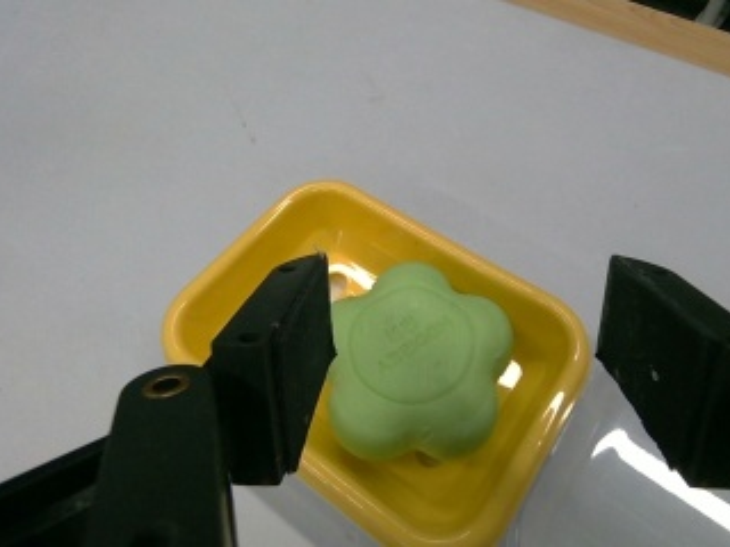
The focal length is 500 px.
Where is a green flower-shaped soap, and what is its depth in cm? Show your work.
Pixel: (420, 361)
Endpoints: (419, 263), (419, 452)
Apparent size = 452 − 263 = 189 px
Real size ≈ 6.0 cm
Distance = focal length × real size / apparent size = 500 × 6.0 / 189 = 15.9 cm
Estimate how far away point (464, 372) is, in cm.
14.5
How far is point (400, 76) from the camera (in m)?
0.287
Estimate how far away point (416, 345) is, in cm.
14.9
